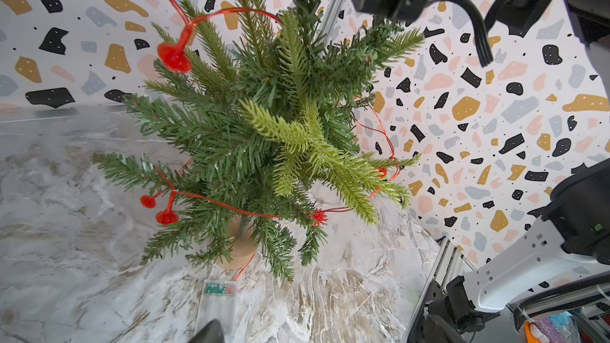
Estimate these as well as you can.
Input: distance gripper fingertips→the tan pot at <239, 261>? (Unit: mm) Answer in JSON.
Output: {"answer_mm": 328}
